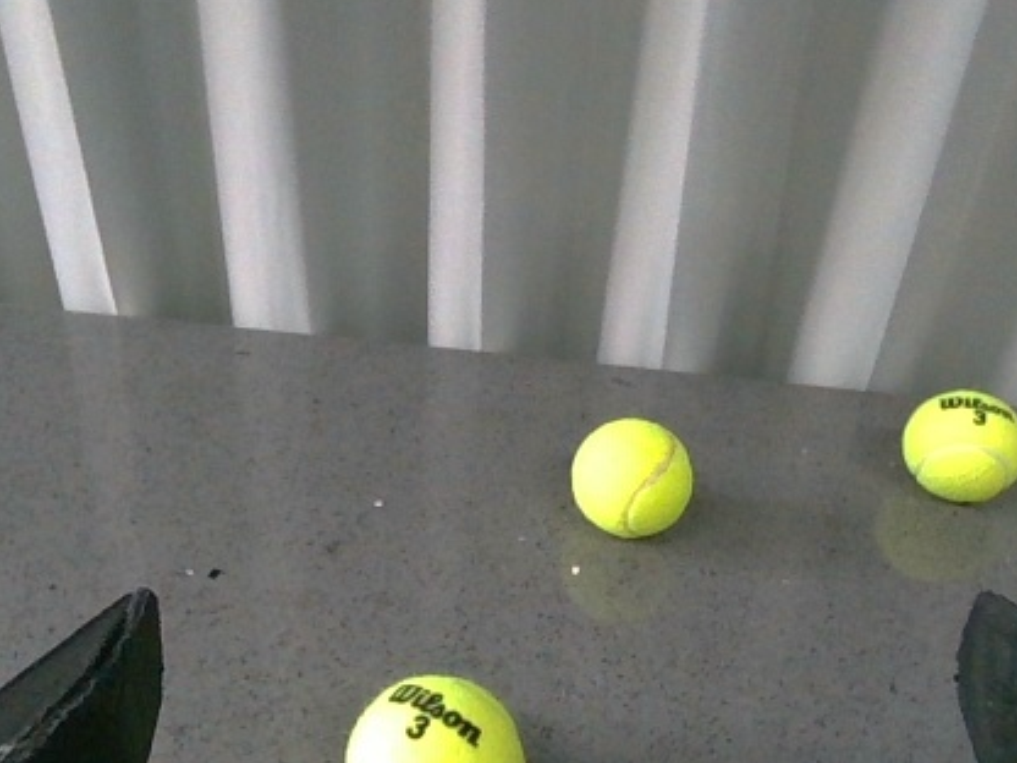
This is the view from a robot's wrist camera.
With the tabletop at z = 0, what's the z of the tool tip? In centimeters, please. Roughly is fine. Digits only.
26
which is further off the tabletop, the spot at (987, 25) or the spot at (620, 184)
spot at (987, 25)
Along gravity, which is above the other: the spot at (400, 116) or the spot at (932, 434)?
spot at (400, 116)
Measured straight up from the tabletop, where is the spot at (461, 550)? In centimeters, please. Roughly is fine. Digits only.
0
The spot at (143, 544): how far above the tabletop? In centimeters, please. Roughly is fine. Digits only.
0
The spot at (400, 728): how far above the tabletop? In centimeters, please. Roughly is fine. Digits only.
6
